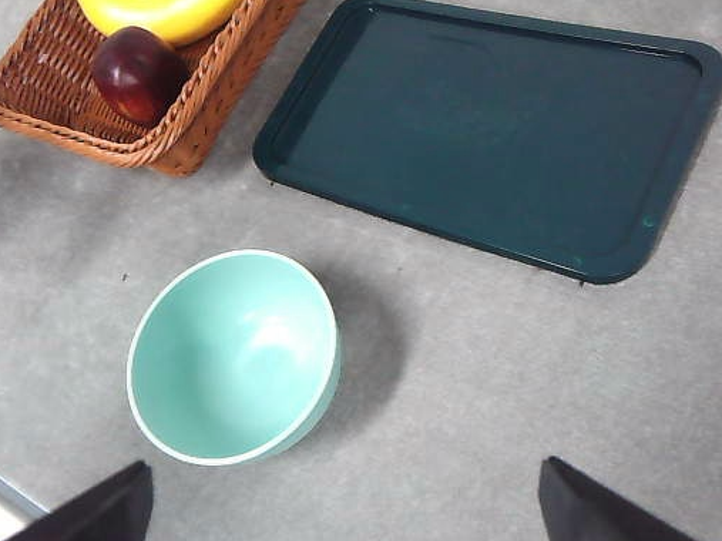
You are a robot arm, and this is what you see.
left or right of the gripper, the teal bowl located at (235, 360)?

left

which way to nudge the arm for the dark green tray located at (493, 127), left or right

right

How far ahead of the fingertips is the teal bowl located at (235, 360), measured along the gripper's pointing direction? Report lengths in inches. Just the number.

9.8

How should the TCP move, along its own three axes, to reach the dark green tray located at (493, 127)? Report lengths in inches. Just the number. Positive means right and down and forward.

[3.6, -1.7, 12.4]

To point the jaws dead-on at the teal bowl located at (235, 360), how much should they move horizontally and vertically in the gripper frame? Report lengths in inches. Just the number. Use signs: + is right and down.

[-2.6, 3.5]

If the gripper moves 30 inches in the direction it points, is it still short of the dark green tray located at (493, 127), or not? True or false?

False

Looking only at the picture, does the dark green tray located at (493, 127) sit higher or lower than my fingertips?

Higher

